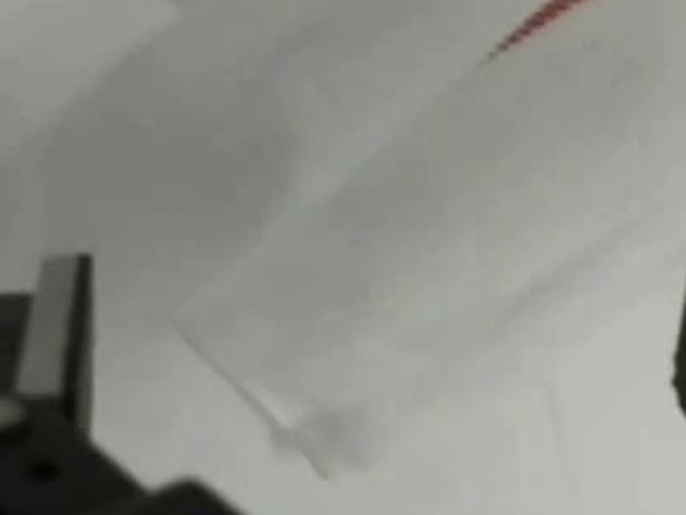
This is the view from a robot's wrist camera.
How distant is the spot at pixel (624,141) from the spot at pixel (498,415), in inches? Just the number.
3.1

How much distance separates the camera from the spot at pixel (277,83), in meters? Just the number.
0.263

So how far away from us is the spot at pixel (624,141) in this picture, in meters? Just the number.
0.279

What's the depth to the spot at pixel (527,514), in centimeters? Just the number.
33.4

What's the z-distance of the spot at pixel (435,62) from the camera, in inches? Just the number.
10.4

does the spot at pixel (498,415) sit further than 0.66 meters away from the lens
no

